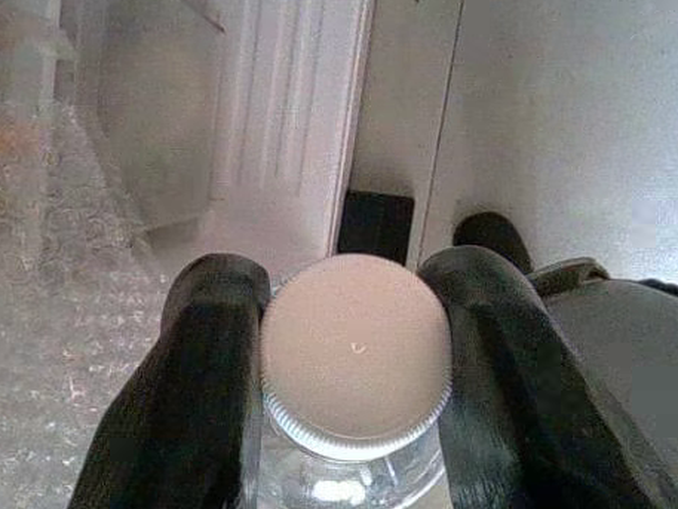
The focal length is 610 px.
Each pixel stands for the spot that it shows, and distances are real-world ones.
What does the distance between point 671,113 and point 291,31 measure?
36.5 cm

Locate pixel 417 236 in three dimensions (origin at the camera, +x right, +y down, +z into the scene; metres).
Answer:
(0.080, -0.018, 0.627)

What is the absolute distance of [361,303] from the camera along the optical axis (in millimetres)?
88

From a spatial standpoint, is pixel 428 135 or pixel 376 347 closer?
pixel 376 347

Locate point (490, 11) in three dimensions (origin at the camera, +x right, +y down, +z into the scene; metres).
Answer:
(0.143, -0.231, 0.577)

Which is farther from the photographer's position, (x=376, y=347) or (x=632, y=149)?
(x=632, y=149)

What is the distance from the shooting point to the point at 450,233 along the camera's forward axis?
0.61 meters

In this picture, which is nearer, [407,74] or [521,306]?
[521,306]

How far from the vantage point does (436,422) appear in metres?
0.09

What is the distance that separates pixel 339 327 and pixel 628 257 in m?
0.60

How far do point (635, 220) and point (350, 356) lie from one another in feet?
1.95

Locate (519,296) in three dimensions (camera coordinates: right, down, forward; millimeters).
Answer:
(24, 6, 83)

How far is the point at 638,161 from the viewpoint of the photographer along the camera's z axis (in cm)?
58.9

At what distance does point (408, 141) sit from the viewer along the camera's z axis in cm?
60.6

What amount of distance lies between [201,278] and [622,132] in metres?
0.59

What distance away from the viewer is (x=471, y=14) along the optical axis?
1.905 feet

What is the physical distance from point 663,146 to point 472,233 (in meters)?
0.19

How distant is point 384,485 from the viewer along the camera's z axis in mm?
90

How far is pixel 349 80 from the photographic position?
0.48 meters

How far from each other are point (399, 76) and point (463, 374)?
55.1 cm

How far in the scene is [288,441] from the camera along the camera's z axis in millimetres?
85
